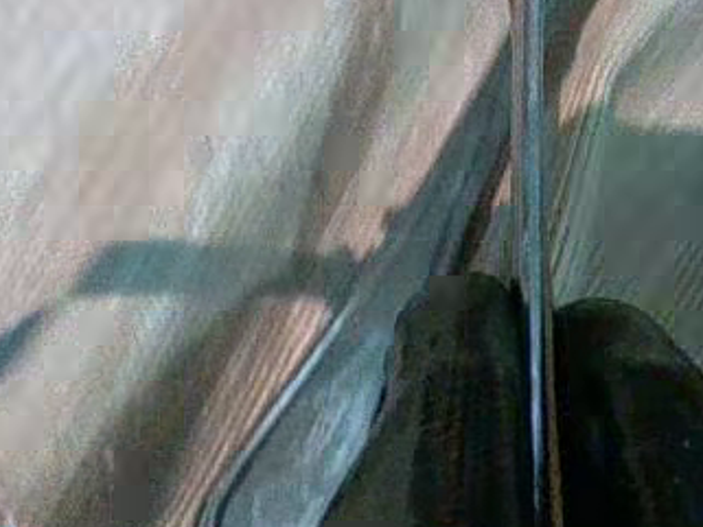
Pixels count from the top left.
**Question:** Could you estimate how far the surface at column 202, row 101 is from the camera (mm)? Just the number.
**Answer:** 141

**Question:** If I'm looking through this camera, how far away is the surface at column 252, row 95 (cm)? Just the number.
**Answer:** 14.1

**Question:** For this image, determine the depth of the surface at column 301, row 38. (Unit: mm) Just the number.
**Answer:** 145

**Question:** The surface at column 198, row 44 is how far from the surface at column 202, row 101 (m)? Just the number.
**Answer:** 0.012

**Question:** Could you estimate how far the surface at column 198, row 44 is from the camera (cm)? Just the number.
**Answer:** 14.7

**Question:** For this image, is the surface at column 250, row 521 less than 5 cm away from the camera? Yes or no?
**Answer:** no

